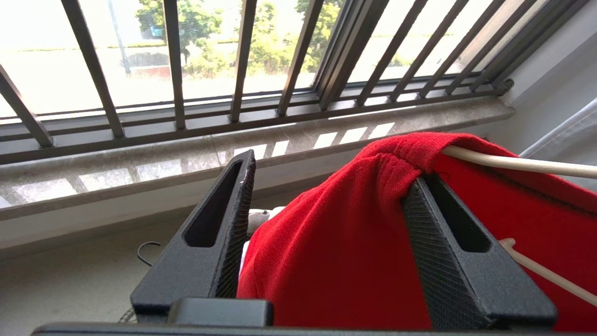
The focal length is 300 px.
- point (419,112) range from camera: 1068 mm.
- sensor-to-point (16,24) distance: 457 mm.
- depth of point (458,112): 1140 mm.
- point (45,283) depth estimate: 745 mm.
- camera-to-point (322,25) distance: 719 mm.
